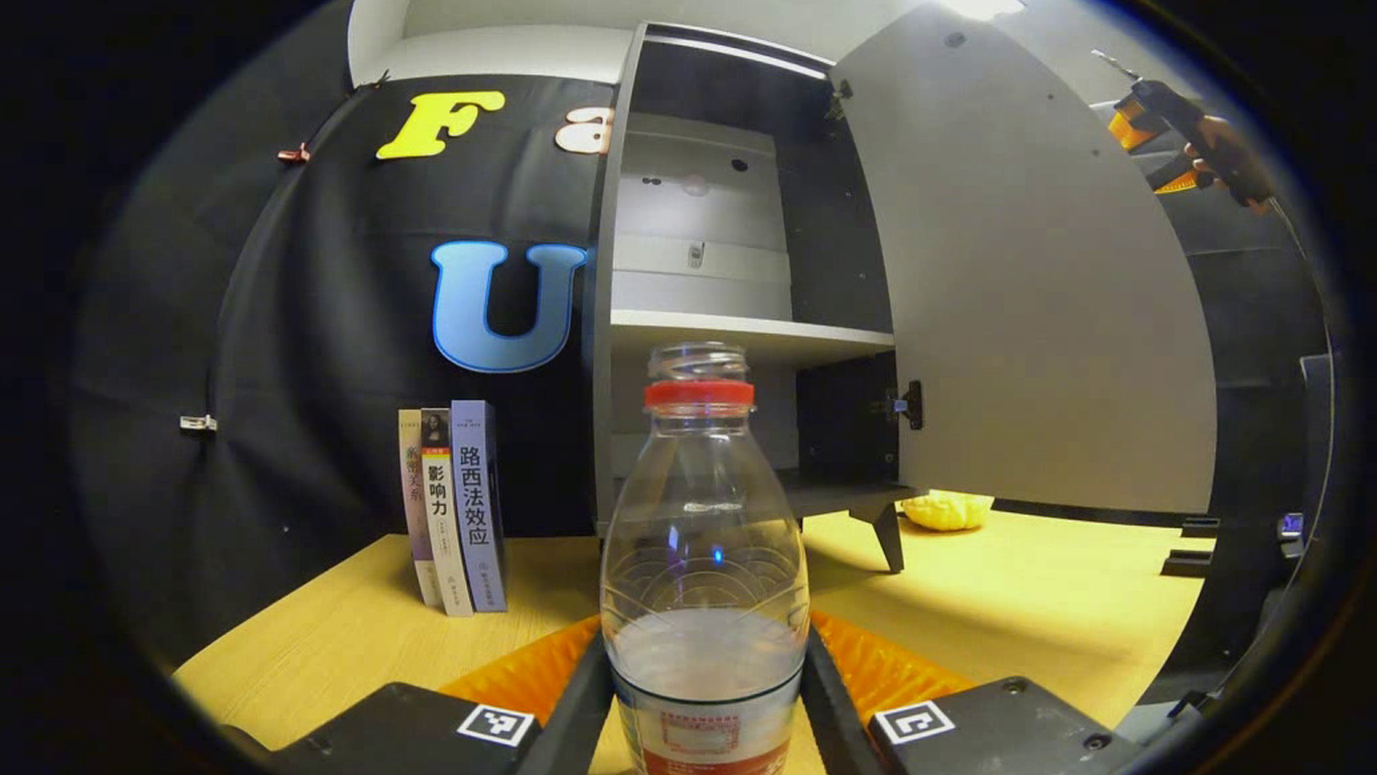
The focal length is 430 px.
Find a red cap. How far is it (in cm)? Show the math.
Pixel: (672, 391)
Edges: (645, 393), (753, 391)
Apparent size = √((753 - 645)² + (393 - 391)²) = 108 px
Real size ≈ 2.8 cm
Depth = focal length · real size / apparent size = 430 · 2.8 / 108 = 11.1 cm
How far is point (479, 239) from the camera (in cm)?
70.5
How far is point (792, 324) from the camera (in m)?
0.413
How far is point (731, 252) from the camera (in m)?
0.703
